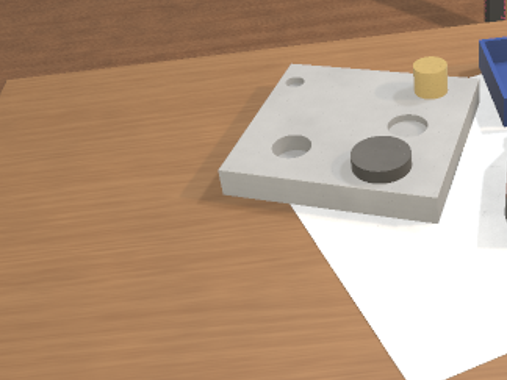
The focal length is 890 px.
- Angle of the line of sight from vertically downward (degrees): 53°
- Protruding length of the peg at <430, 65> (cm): 2.6 cm
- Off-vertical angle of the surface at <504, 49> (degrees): 0°
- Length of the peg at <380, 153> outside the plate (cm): 1.2 cm
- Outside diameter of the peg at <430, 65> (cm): 3.0 cm
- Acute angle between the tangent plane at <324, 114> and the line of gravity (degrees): 90°
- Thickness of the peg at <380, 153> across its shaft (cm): 4.8 cm
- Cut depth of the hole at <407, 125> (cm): 0.7 cm
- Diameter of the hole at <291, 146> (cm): 3.4 cm
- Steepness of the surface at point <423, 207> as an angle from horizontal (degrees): 90°
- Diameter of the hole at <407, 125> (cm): 3.4 cm
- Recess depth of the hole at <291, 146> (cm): 1.6 cm
